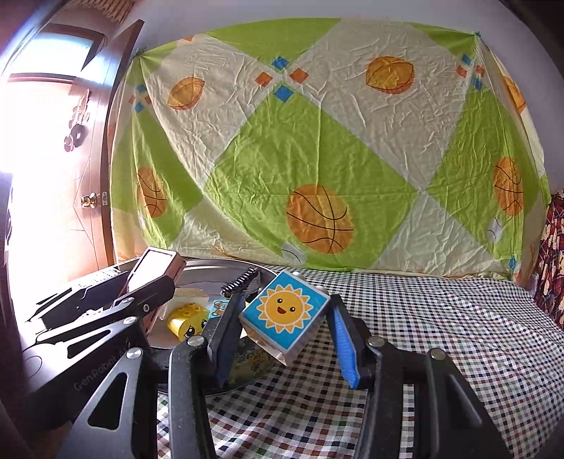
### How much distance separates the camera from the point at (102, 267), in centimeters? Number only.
69.4

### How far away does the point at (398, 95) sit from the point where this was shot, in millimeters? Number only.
374

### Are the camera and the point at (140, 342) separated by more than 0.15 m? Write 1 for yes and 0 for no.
0

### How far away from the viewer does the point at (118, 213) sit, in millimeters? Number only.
620

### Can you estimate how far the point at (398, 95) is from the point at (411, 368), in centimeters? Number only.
55.4

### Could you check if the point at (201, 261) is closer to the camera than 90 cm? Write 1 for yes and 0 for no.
1

